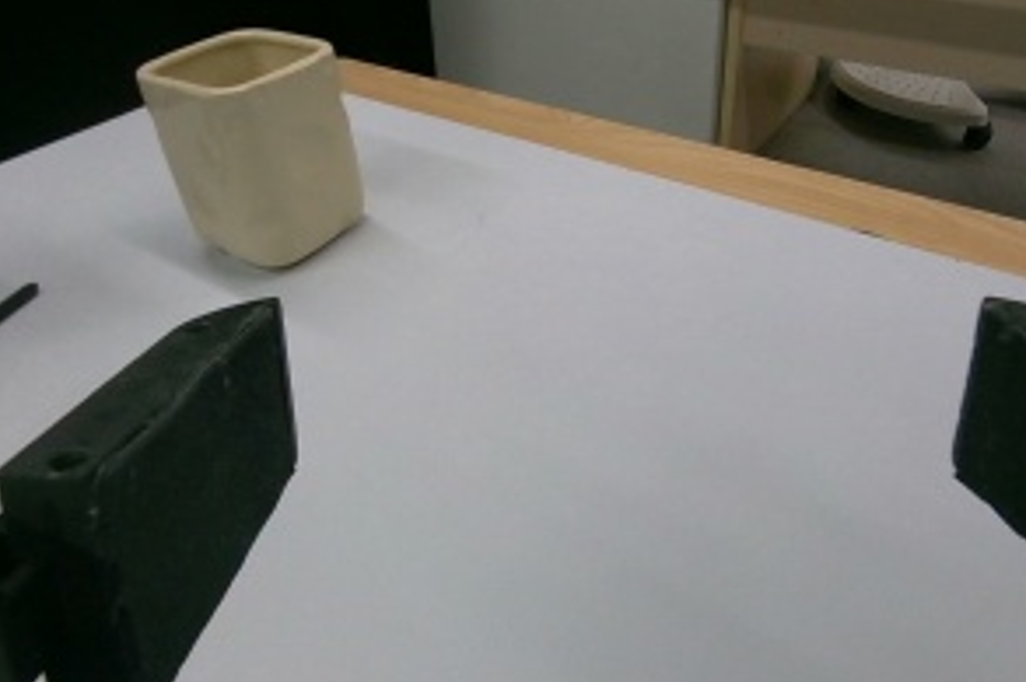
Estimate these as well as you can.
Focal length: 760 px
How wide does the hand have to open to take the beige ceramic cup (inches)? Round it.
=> 4 inches
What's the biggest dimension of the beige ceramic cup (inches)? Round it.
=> 5 inches
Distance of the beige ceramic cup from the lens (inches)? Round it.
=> 15 inches
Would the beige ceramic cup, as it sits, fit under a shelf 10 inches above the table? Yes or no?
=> yes
